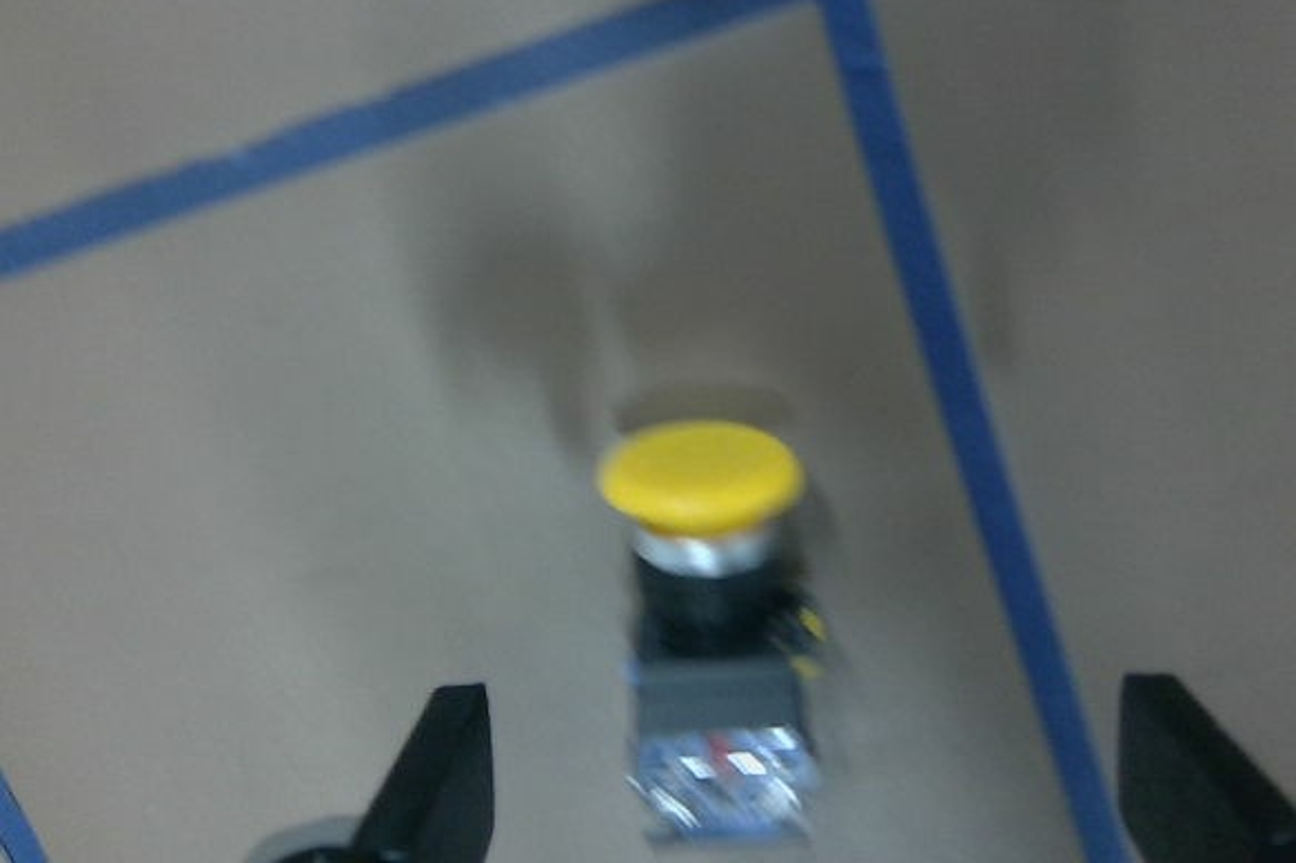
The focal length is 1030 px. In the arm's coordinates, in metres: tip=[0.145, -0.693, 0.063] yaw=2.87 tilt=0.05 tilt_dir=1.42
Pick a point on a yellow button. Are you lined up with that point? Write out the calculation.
Yellow button: pixel (693, 480)
Spot straight below the gripper: (779, 588)
Error right in the image ≈ -0.016 m
Error up in the image ≈ 0.024 m
Image right, in the arm's axes = (cos(yaw), sin(yaw)) = (cos(2.87), sin(2.87)) = (-0.963, 0.268)
Image up, in the arm's axes = (-sin(yaw), cos(yaw)) = (-0.268, -0.963)
Move = error right × image right + error up × image up = -0.016 × (-0.963, 0.268) + 0.024 × (-0.268, -0.963) = (0.009, -0.027) m
Target = tip + move = (0.145, -0.693) + (0.009, -0.027) = (0.154, -0.720) m
Distance to move = √(0.009² + (-0.027)²) = 0.028 m
Lined up (within 0.02 m)? 0.028 ≥ 0.02, so no
